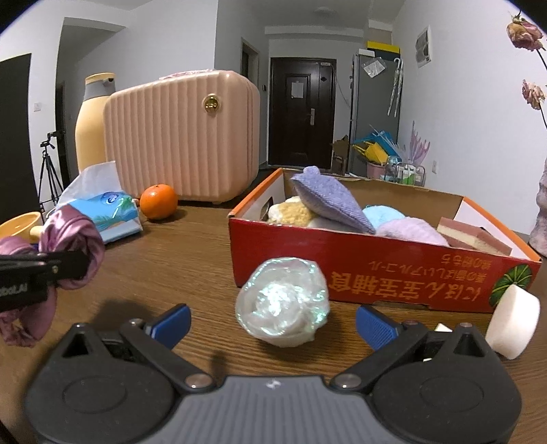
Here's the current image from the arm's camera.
Operator: Find the difference in distance from the camera, the surface at (211, 52) versus the red cardboard box @ (383, 270). Measure in centimetres. Reply in plain English.
Robot: Relative to the camera, the surface at (211, 52) is deeper than the red cardboard box @ (383, 270) by 182.8 cm.
Operator: distance camera the surface at (320, 316)
Measure in centimetres. Reply in plain English.
Robot: In camera coordinates, the surface at (320, 316) has a depth of 15.0 cm.
Operator: Length of the straight line joining the red cardboard box @ (383, 270) and the shimmery white scrunchie @ (282, 302) (centimetres)? Reply in plain English.
Robot: The shimmery white scrunchie @ (282, 302) lies at a distance from the red cardboard box @ (383, 270) of about 9.6 cm.
Operator: Compared with the surface at (424, 136), is the shimmery white scrunchie @ (282, 302) closer to the camera?
Robot: yes
Operator: Give me the depth of the surface at (372, 167). Measure in centimetres. Reply in plain English.
Robot: From the lens, the surface at (372, 167) is about 239.3 cm away.
Operator: What distance is the surface at (302, 289) from the camera at (centimetres)? Reply in plain English.
Robot: From the lens, the surface at (302, 289) is about 15.5 cm away.
Operator: Can you tell how far the surface at (475, 183) is from the camera (centimetres)? Reply in plain English.
Robot: The surface at (475, 183) is at a depth of 96.0 cm.
Operator: Measure how far the surface at (211, 52) and the surface at (475, 183) are from each other. Measure in centimetres. Reply in plain English.
Robot: The surface at (475, 183) lies at a distance from the surface at (211, 52) of about 260.8 cm.
